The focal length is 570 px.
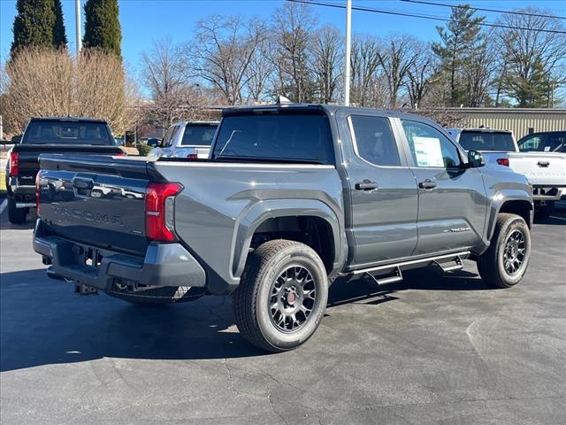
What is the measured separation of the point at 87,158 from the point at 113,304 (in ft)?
6.70

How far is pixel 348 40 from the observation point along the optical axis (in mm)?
19906

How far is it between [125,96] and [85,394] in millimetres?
25259

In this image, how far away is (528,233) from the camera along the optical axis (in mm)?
7066

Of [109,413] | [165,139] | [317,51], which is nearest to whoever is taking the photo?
[109,413]

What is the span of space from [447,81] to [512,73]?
244 inches

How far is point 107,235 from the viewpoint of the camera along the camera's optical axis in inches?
170

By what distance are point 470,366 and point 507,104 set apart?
57239mm

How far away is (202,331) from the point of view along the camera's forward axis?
5191mm

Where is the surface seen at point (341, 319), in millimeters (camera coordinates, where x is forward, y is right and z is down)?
(5566, 573, 1038)

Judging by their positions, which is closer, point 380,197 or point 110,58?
point 380,197

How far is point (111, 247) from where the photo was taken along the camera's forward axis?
4.30 meters

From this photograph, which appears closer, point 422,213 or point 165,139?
point 422,213

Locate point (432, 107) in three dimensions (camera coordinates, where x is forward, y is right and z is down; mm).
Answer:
(35625, 9342, -6531)

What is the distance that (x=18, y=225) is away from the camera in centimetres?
1130

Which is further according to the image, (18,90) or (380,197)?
(18,90)

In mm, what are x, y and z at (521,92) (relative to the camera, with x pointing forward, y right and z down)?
(54219, 22607, -11366)

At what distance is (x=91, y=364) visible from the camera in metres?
4.40

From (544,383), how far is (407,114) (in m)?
2.83

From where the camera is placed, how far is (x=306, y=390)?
3965mm

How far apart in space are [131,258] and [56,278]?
4.10 feet

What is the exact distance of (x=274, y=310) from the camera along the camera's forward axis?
15.1 ft

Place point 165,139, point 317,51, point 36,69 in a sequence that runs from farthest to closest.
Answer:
point 317,51
point 36,69
point 165,139
